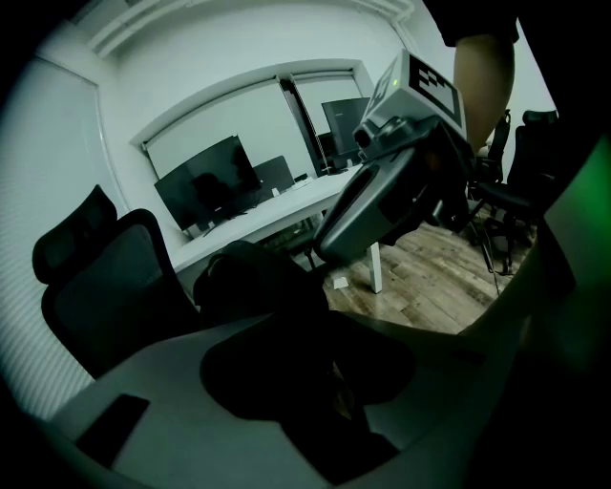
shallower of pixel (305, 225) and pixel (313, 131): pixel (313, 131)
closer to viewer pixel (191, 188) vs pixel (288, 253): pixel (191, 188)
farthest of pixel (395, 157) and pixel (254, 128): pixel (254, 128)
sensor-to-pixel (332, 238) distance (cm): 9.8
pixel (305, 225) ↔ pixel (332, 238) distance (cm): 181.5
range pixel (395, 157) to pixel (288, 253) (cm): 162.5
